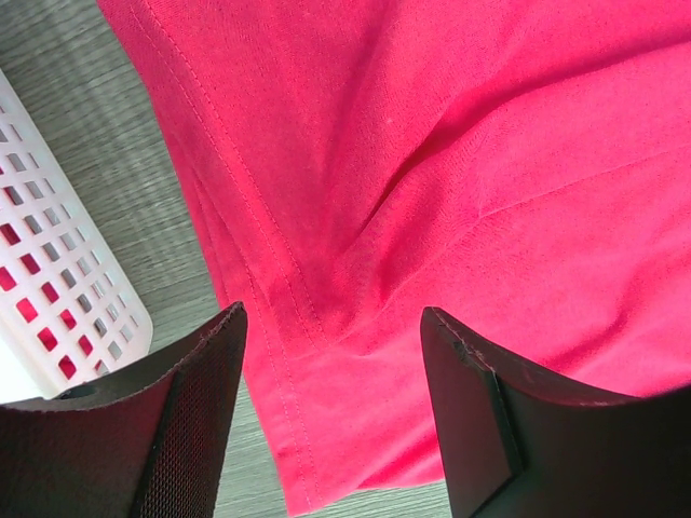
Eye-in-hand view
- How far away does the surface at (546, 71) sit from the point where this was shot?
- 157 mm
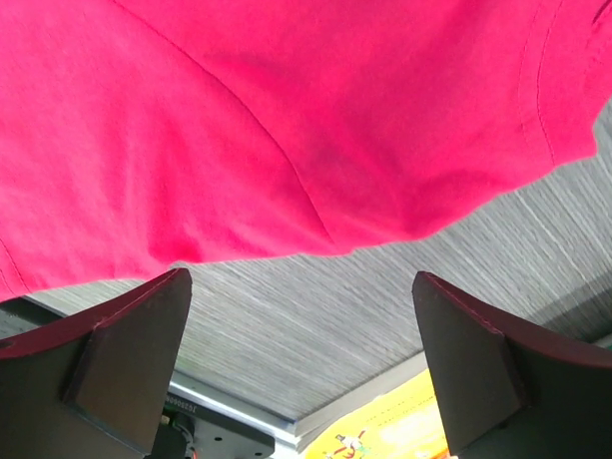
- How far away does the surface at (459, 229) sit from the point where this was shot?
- 199 mm
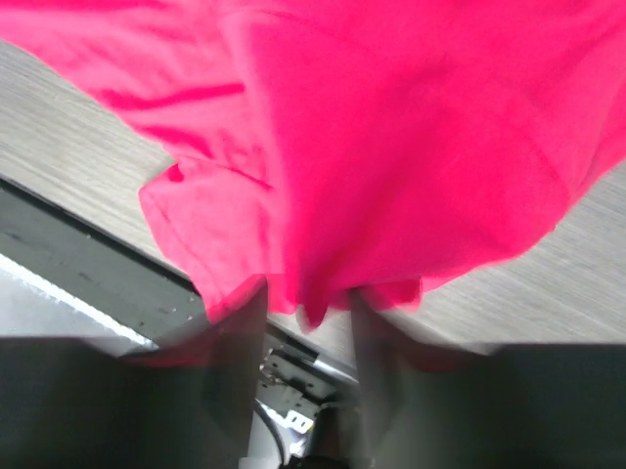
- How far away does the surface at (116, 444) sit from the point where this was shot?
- 36 mm
